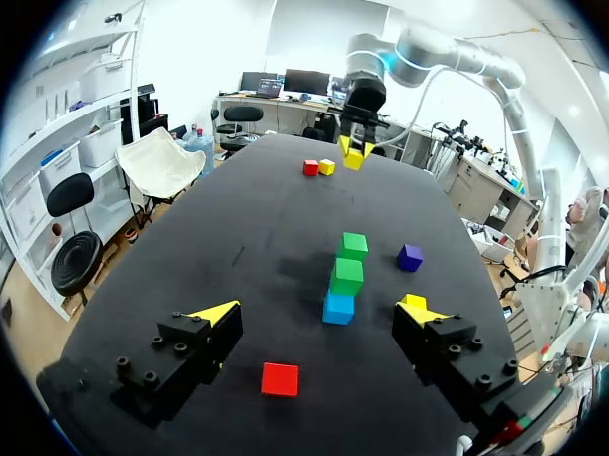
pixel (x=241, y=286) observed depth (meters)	0.25
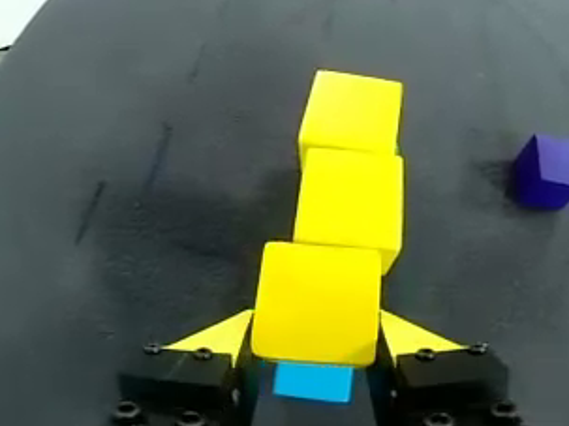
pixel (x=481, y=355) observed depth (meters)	0.08
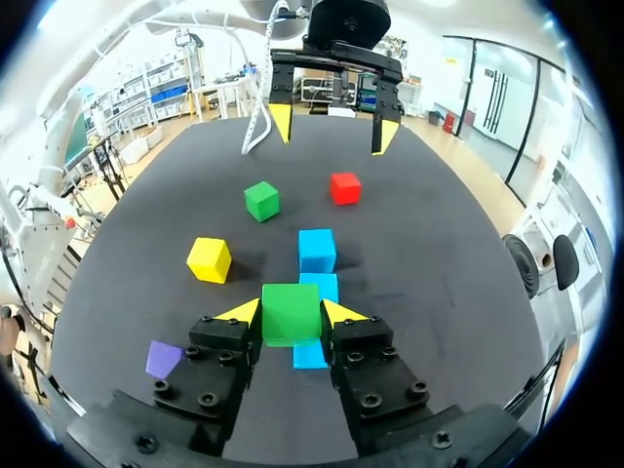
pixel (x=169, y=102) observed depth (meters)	3.14
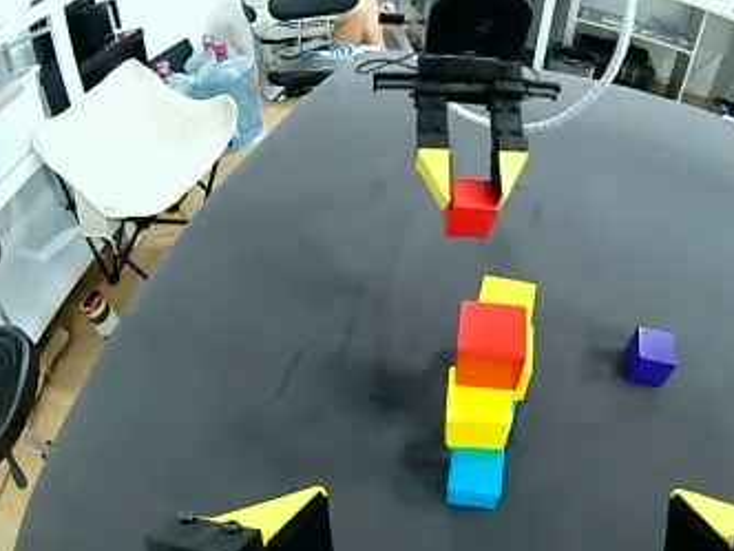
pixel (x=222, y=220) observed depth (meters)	0.47
